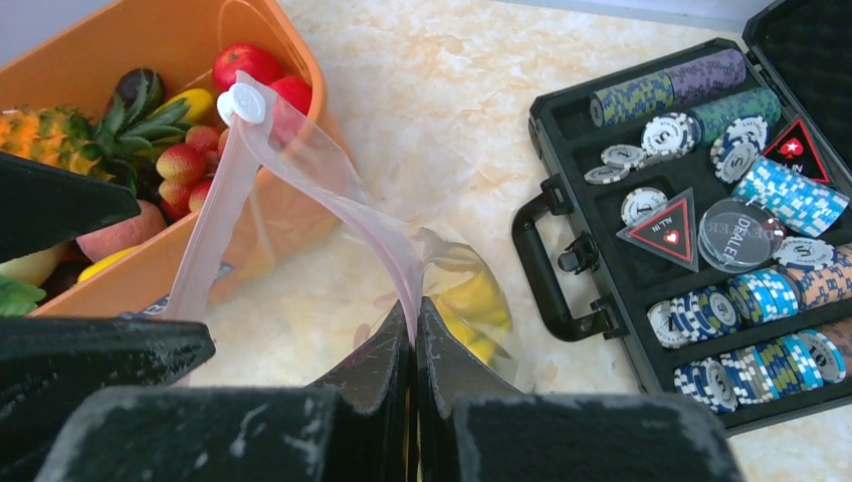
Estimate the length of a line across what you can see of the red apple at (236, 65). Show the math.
True span ≈ 6.9 cm
Opposite edges: (212, 70), (276, 59)
Apparent span = sqrt((276 - 212)^2 + (70 - 59)^2) = 65 px
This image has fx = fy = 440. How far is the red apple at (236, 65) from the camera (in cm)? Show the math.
Distance from the camera = focal length * true span / apparent span = 440 * 6.9 / 65 = 46.7 cm
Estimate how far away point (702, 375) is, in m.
0.33
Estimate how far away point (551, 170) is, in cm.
43.1
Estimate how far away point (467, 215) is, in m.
0.46
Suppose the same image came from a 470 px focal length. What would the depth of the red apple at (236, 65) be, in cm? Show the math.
Distance from the camera = focal length * true span / apparent span = 470 * 6.9 / 65 = 49.9 cm
